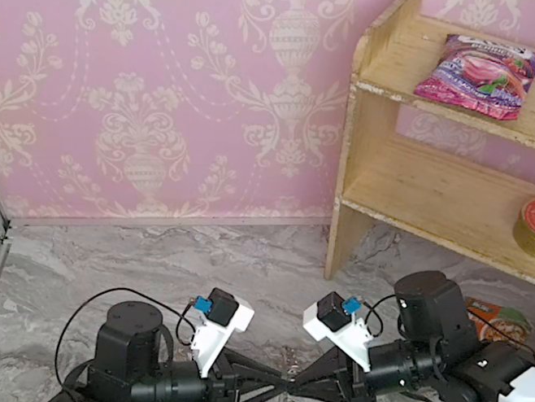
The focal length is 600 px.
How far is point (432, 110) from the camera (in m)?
0.779
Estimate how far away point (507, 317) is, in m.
1.070
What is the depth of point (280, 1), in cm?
92.4
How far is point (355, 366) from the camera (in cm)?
67.3
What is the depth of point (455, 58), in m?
0.777
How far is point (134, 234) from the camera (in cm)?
122.2
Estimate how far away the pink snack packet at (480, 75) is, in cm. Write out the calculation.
Endpoints: (433, 62), (528, 88)
Physical span ~ 12.4 cm
Span in pixels = sqrt((528 - 433)**2 + (88 - 62)**2) = 98 px
Distance from the camera = focal length * physical span / span in pixels = 600 * 12.4 / 98 = 75.9 cm
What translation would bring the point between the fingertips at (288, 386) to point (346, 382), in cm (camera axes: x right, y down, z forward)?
6.5, -1.3, -4.4
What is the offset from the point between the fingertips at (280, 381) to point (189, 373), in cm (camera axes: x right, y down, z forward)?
-10.3, -1.8, -6.0
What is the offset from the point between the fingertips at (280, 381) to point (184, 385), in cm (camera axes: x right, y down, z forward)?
-10.7, -0.7, -6.6
